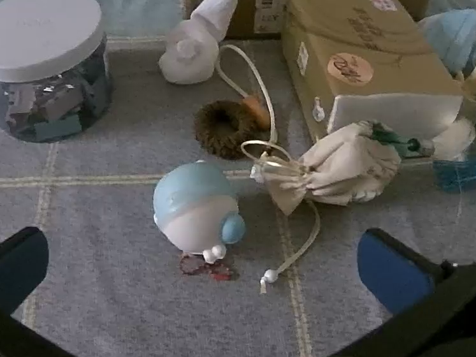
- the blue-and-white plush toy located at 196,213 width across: 5.1 cm
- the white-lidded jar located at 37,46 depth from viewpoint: 29.1 cm
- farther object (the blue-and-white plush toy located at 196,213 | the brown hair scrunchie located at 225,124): the brown hair scrunchie
